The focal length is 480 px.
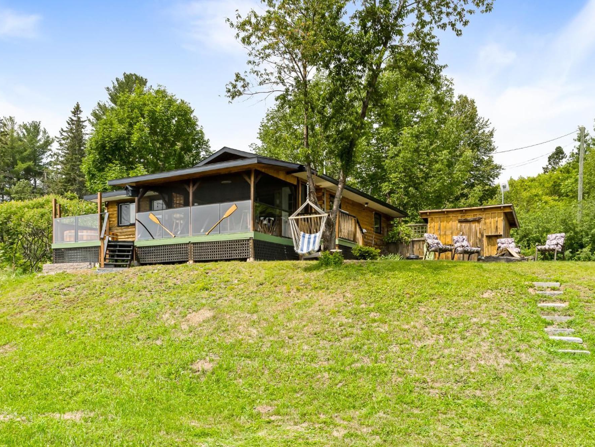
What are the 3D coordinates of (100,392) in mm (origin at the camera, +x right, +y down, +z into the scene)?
(-3053, 2622, 7422)

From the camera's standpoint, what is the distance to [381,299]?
414 inches

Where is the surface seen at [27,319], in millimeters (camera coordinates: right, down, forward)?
(-6541, 2309, 11576)

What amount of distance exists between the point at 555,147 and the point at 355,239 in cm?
4103

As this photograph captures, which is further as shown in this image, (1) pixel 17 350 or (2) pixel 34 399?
(1) pixel 17 350

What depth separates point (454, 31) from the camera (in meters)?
14.1

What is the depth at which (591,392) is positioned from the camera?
6776 millimetres

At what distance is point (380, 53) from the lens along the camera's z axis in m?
13.7

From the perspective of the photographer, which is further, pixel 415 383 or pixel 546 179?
pixel 546 179

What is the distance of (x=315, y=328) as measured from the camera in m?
9.52

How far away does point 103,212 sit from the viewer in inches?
889

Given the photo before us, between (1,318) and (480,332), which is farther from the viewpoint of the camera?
(1,318)

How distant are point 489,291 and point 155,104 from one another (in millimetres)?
26733

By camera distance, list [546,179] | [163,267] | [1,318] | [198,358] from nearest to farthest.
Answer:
[198,358] < [1,318] < [163,267] < [546,179]

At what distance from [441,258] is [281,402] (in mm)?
13873

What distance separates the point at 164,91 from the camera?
33.2 metres

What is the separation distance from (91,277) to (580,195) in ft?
83.1

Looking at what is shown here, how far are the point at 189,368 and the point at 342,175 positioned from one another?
7673 millimetres

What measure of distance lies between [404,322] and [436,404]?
264 cm

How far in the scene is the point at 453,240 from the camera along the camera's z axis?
55.7ft

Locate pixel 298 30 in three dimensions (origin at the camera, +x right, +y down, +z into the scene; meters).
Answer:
(0.02, -5.35, 13.30)

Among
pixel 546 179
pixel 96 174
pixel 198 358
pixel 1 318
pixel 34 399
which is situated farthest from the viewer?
pixel 546 179

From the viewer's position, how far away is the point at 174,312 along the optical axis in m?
11.0
